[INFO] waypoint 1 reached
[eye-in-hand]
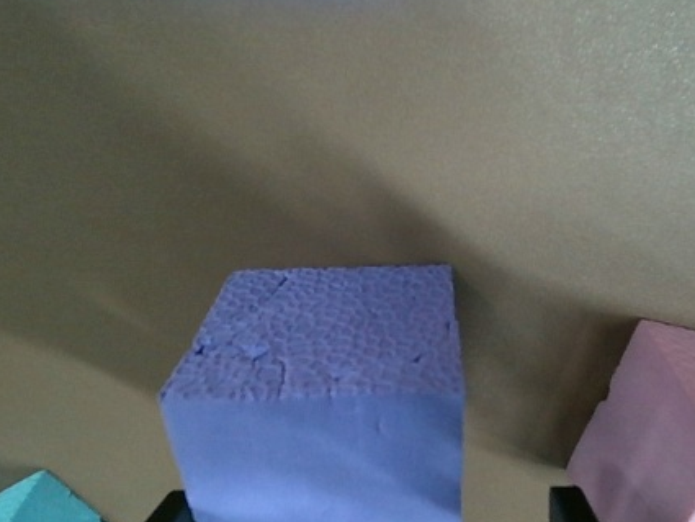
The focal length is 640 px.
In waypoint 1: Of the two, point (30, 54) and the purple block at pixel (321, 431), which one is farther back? point (30, 54)
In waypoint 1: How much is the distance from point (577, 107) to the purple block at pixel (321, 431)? about 9.8 cm
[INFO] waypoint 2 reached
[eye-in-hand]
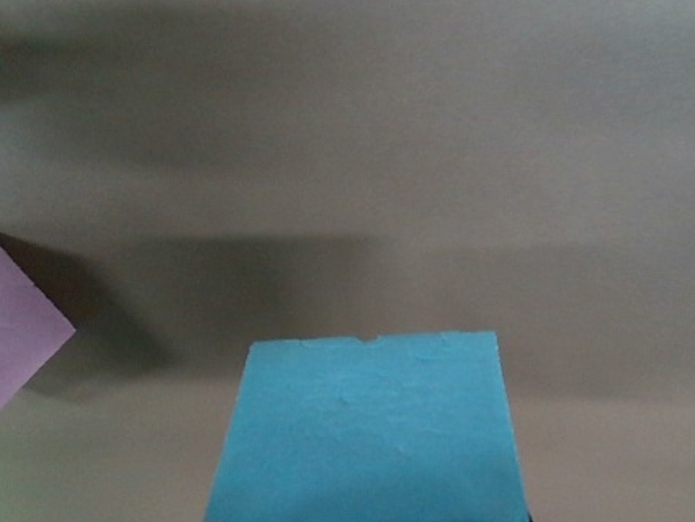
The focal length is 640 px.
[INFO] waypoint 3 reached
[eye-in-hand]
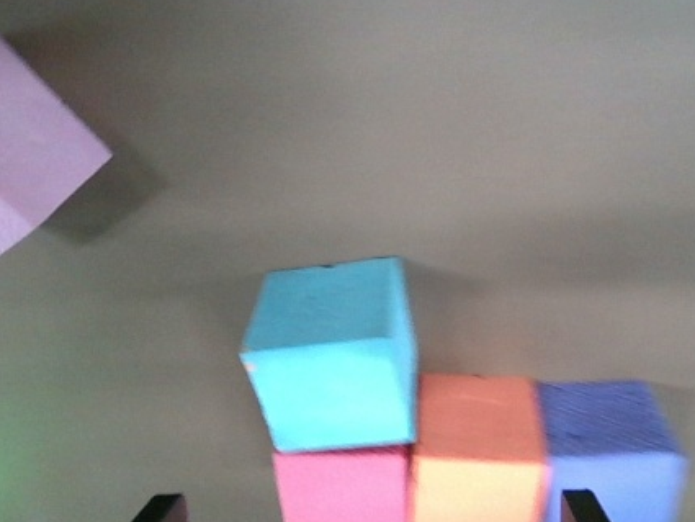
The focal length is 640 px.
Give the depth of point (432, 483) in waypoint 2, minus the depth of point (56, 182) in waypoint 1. -5.3 cm
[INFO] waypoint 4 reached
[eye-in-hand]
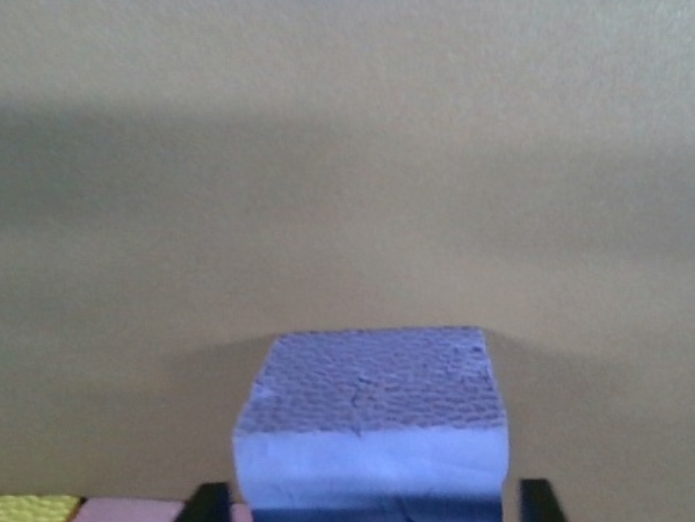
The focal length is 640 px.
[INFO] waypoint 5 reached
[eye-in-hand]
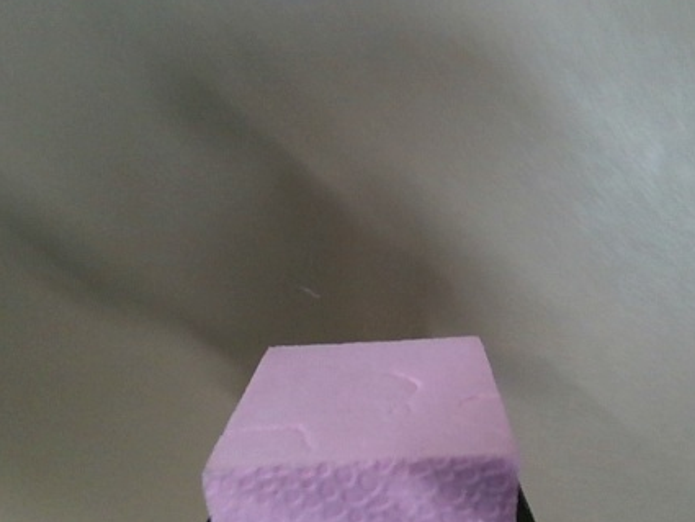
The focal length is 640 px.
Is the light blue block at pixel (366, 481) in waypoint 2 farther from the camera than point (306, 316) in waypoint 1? no
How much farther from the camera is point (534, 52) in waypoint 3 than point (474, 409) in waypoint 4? 10.1 cm
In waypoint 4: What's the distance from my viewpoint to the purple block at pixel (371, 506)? about 13.3 cm
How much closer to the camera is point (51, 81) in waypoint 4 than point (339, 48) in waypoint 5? 2.7 cm
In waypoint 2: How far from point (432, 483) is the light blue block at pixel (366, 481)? about 1.3 cm
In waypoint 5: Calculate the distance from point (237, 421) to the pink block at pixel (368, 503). about 3.6 cm
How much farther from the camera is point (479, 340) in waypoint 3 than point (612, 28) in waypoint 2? 9.8 cm
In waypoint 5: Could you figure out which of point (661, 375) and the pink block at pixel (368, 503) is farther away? point (661, 375)
